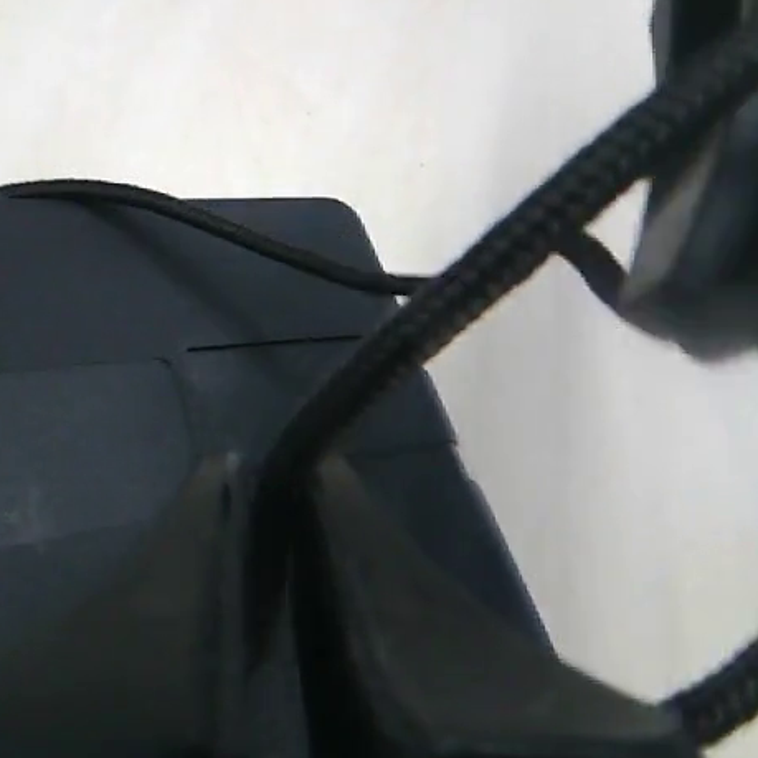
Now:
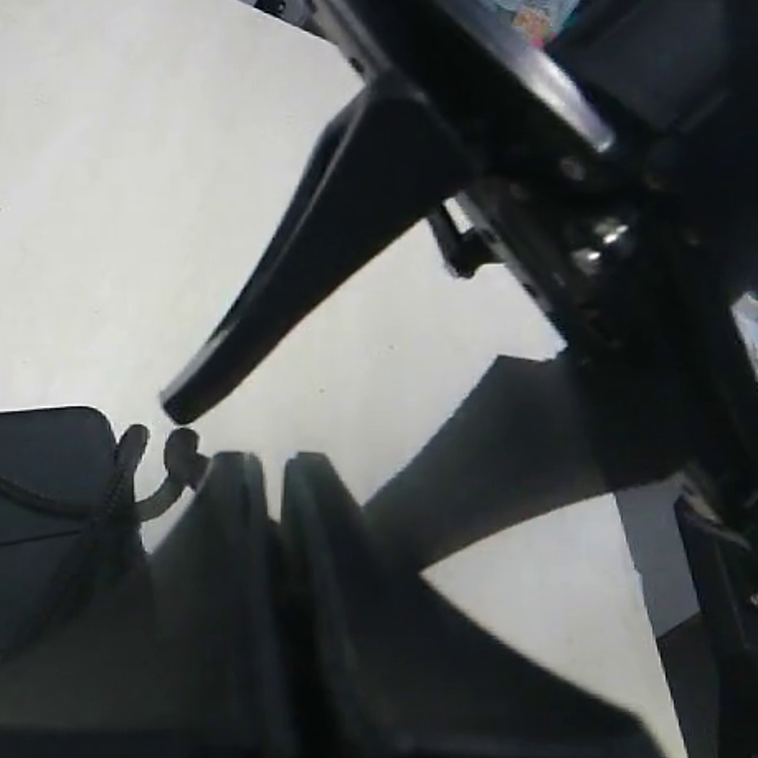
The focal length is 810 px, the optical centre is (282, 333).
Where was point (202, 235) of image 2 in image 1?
[421, 35]
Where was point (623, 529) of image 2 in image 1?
out of view
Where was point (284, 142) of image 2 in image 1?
out of view
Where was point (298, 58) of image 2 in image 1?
out of view
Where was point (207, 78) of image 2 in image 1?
out of view
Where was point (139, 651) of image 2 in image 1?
on the gripper
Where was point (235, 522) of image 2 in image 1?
on the gripper
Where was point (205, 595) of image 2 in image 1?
on the gripper
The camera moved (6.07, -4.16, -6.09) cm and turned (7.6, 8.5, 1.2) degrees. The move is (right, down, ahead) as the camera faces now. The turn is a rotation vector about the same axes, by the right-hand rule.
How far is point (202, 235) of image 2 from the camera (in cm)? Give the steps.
In image 1: (421, 35)
Lens distortion: small
Corrected for the turn = (421, 35) rotated by (-7.6, -8.5, -1.2) degrees = (292, 154)
Parallax in x = 292 - 202 = 90 px
Pixels from centre = 292 - 282 = 10 px
Depth = (focal length · move right - pixels from centre · move ahead) / parallax = (810 · 6.07 - 10 · (-6.09)) / 90 = (4916.7 - (-60.9)) / 90 = 4977.6 / 90 = 55.3 cm
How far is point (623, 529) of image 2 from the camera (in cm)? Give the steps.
In image 1: out of view, so can't triangulate
Depth by eye ≈ 52.1 cm
